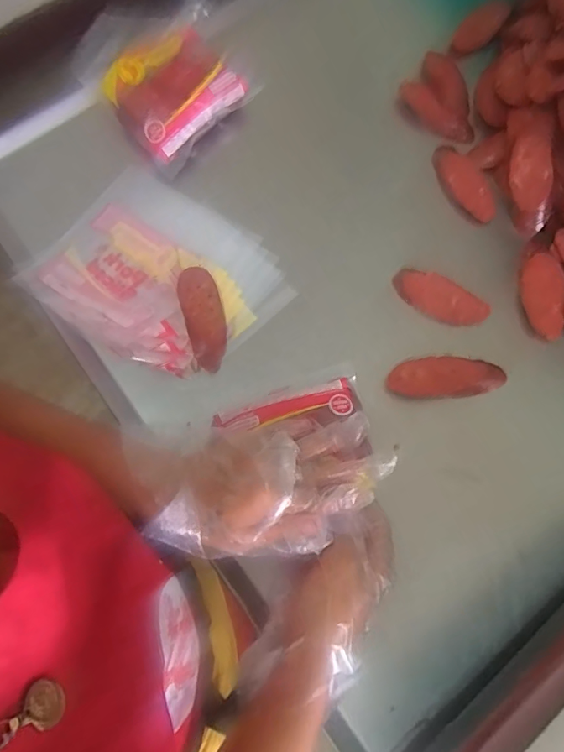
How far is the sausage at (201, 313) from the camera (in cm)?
46.0
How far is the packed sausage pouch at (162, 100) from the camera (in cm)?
49.2
